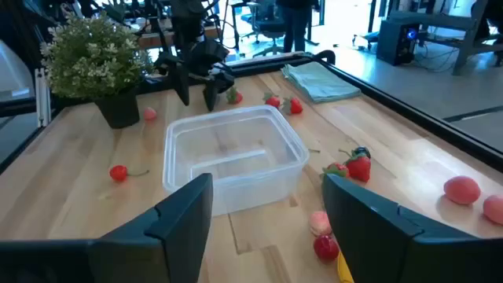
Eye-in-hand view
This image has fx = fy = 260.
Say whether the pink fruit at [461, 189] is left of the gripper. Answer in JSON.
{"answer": false}
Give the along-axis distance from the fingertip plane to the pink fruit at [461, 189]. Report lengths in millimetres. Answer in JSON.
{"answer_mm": 165}
